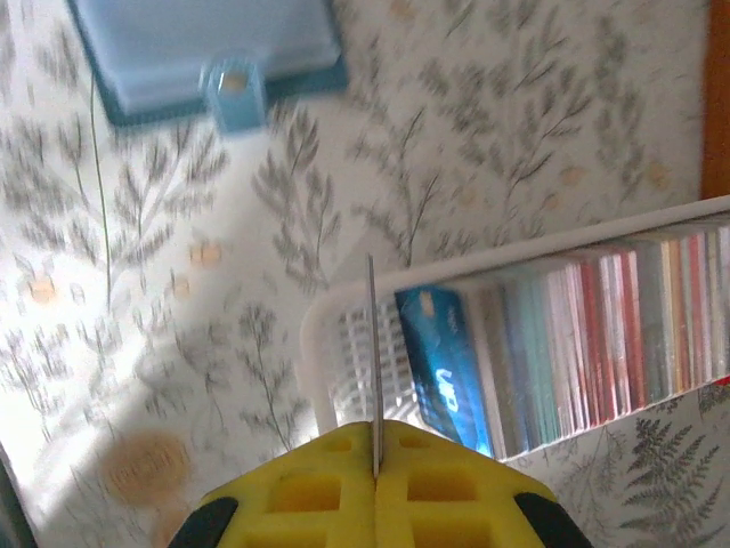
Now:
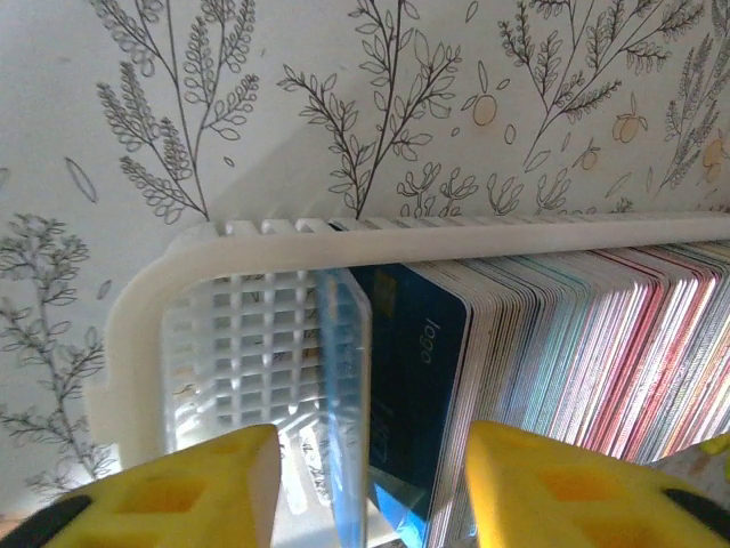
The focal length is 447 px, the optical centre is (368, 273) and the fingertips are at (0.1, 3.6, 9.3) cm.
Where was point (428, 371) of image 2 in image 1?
[458, 337]
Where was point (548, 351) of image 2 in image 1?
[524, 313]
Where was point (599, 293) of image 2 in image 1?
[543, 274]
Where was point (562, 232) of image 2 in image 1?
[517, 248]
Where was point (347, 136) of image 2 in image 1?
[391, 230]
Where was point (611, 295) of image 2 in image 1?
[552, 273]
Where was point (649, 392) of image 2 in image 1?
[625, 335]
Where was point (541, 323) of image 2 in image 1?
[510, 297]
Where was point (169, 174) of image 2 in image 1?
[307, 271]
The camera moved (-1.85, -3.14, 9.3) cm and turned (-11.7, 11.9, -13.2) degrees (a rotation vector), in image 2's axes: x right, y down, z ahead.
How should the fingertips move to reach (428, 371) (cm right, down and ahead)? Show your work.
Match in image 1: (458, 337)
Lens distortion: small
Without the rotation = (458, 337) rotated by (11.7, -11.9, 13.2) degrees = (358, 253)
Parallax in y = 253 − 371 = -118 px
Pixels from centre = 253 − 273 = -20 px
Depth = (focal length × move down − pixels from centre × move ahead) / parallax = (447 × (-3.14) − (-20) × 9.3) / (-118) = (-1403.58 − (-186)) / (-118) = -1217.58 / (-118) = 10.3 cm
Right of the camera = (x − centre x) × depth / focal length = (428 − 368) × 10.3 / 447 = 1.4 cm
Down from the camera = (y − centre y) × depth / focal length = (371 − 273) × 10.3 / 447 = 2.3 cm
From the fingertips = (right, down, depth) − fingertips = (1.4, 2.3, 10.3) − (0.1, 3.6, 9.3) = (1.3, -1.3, 1.0) cm
Between the fingers? maybe
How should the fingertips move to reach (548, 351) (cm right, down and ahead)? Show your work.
Match in image 1: (524, 313)
Lens distortion: small
Without the rotation = (524, 313) rotated by (11.7, -11.9, 13.2) degrees = (423, 245)
Parallax in x = 423 − 548 = -125 px
Pixels from centre = 423 − 368 = 55 px
Depth = (focal length × move right − pixels from centre × move ahead) / parallax = (447 × (-1.85) − 55 × 9.3) / (-125) = (-826.95 − 511.5) / (-125) = -1338.45 / (-125) = 10.7 cm
Right of the camera = (x − centre x) × depth / focal length = (548 − 368) × 10.7 / 447 = 4.3 cm
Down from the camera = (y − centre y) × depth / focal length = (351 − 273) × 10.7 / 447 = 1.9 cm
From the fingertips = (right, down, depth) − fingertips = (4.3, 1.9, 10.7) − (0.1, 3.6, 9.3) = (4.2, -1.7, 1.4) cm
Between the fingers? no
